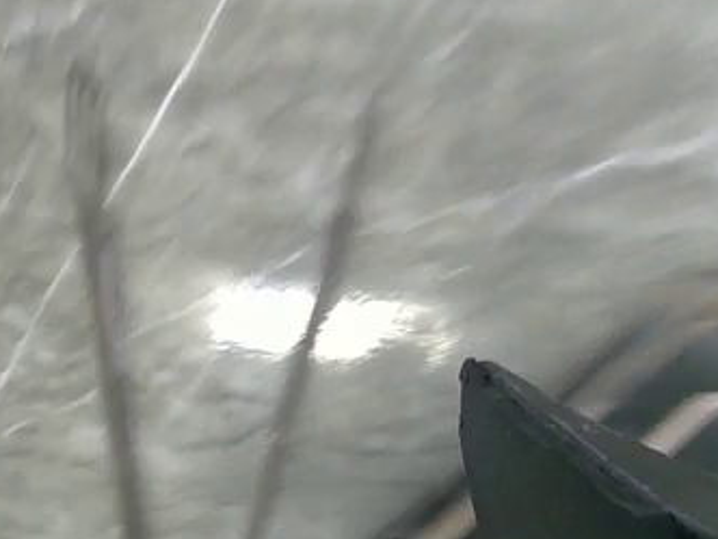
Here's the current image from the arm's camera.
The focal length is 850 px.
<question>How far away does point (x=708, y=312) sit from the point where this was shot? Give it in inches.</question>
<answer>13.2</answer>
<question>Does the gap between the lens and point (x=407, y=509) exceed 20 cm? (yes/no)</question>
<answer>Yes</answer>
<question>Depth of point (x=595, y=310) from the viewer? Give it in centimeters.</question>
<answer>34.0</answer>
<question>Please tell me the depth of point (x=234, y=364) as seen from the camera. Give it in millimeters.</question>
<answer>344</answer>
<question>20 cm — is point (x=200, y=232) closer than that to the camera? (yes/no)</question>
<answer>No</answer>
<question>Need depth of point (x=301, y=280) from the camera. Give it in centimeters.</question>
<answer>34.6</answer>
